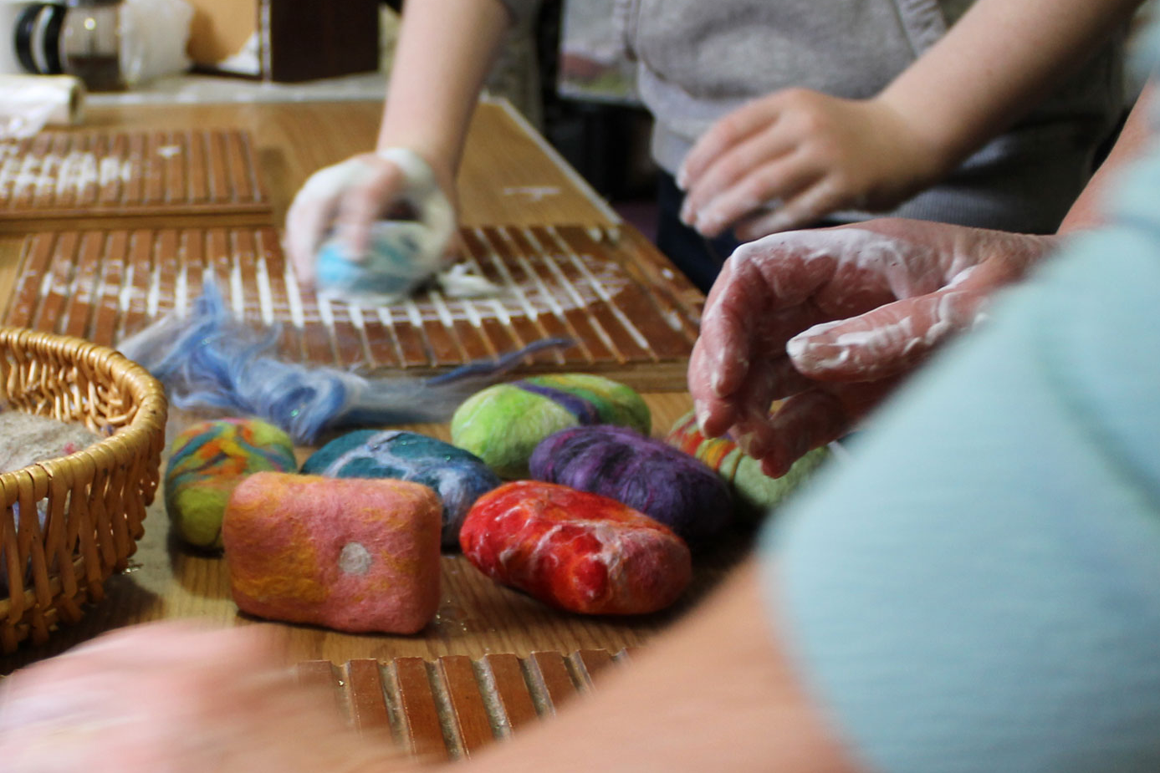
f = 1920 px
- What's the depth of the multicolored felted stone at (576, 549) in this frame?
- ~73.4 centimetres.
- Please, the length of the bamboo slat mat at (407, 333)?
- ~38.9 centimetres.
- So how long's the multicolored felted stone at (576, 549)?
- ~9.0 centimetres.
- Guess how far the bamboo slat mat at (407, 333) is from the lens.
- ~105.0 centimetres.
